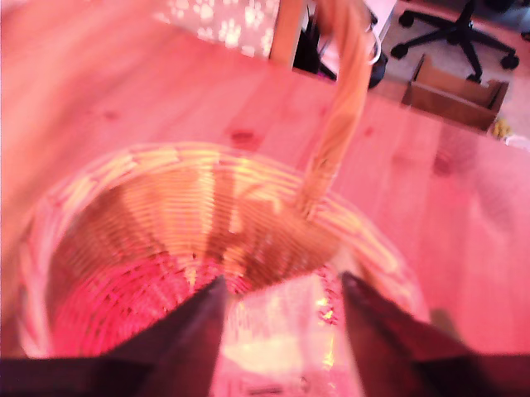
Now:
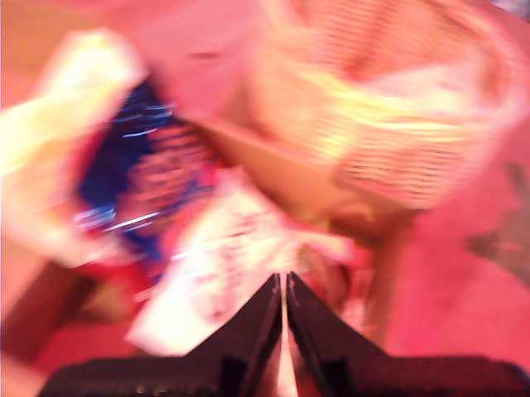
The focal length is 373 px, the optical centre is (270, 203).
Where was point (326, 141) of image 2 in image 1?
out of view
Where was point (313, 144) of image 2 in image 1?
out of view
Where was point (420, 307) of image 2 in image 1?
out of view
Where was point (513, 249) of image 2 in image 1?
out of view
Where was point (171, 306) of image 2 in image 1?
out of view
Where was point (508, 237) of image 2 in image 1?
out of view
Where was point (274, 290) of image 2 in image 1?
on the gripper
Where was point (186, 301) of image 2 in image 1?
out of view
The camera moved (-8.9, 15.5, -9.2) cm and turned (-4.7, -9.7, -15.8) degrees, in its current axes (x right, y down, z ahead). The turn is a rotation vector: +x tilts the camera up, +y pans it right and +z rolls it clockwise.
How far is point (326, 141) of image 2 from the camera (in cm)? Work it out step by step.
Same point in image 1: out of view, so can't triangulate
Estimated depth: about 27.2 cm
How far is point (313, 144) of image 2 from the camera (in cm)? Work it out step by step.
Same point in image 1: out of view, so can't triangulate
Estimated depth: about 28.2 cm
